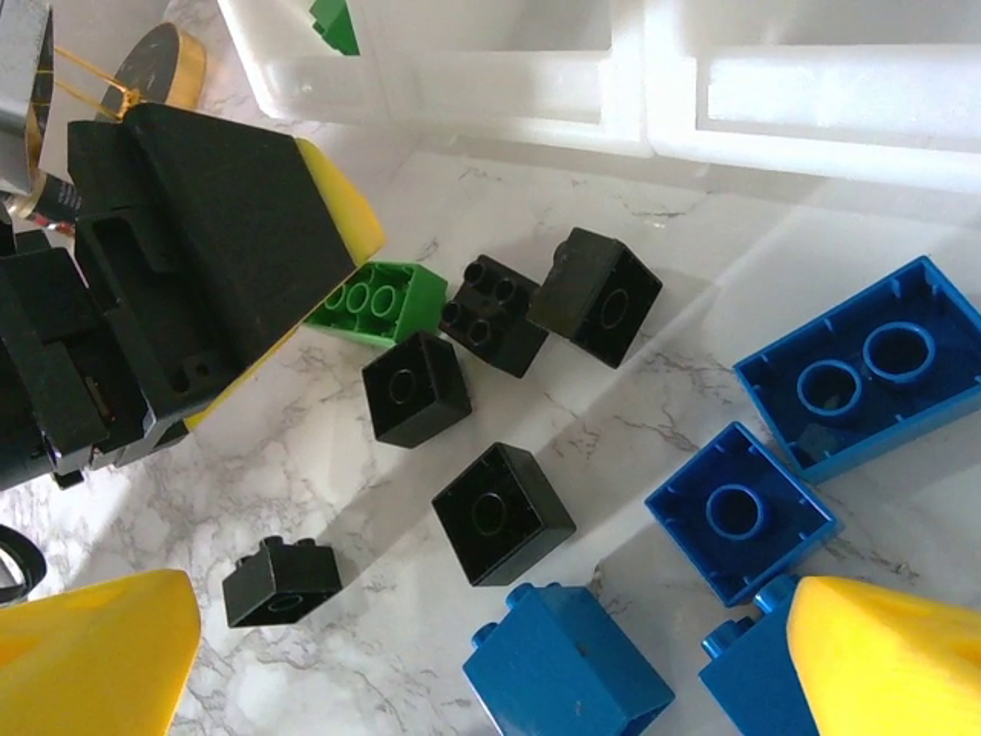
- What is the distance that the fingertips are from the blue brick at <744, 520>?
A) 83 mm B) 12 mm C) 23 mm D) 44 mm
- A
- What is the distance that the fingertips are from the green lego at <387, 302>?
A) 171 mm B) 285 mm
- A
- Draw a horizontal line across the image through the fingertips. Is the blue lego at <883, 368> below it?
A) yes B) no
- B
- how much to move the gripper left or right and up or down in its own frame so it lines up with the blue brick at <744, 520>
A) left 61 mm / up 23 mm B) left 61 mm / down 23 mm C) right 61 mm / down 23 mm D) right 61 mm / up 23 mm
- C
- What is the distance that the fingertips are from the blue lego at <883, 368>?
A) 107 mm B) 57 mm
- A
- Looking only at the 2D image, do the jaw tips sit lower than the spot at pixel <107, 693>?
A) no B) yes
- A
